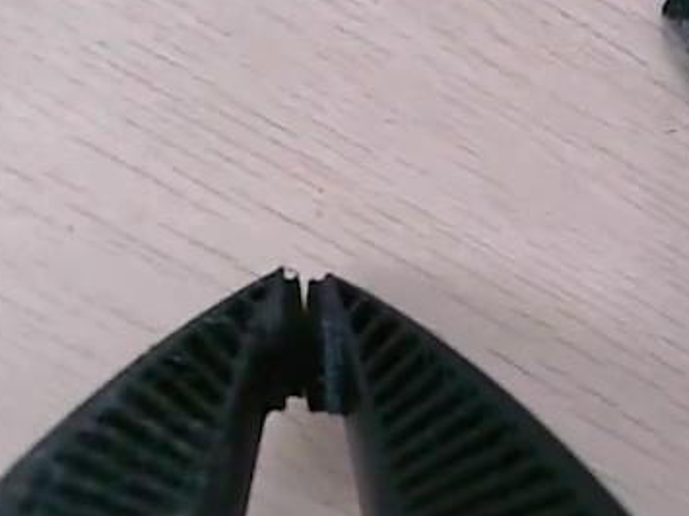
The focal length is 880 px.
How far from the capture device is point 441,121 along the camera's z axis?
141 millimetres

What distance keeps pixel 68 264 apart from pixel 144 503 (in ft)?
0.18

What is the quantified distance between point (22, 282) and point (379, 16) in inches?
2.71

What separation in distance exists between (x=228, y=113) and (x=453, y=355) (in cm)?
5.4

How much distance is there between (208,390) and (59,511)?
0.074 feet

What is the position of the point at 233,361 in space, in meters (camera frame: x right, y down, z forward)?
(-0.014, 0.013, 0.112)

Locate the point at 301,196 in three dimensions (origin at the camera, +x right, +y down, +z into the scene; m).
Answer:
(-0.007, -0.010, 0.139)

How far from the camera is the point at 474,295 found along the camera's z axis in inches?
5.62

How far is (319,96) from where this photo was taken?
0.455 feet

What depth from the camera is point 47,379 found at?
135 mm

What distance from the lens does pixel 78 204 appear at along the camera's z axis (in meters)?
0.14

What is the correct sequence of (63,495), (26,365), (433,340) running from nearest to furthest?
1. (63,495)
2. (433,340)
3. (26,365)

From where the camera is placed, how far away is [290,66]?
0.14 metres

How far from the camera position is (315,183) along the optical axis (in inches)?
5.48

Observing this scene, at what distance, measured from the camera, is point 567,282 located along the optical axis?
145mm

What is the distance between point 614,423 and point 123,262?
0.273ft

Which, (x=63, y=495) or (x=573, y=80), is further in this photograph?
(x=573, y=80)

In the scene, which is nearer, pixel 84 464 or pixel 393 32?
pixel 84 464

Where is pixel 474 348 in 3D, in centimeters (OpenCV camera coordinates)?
(2.1, 1.4, 14.3)

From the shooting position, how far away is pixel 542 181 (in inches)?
5.65

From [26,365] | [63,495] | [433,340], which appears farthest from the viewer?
[26,365]
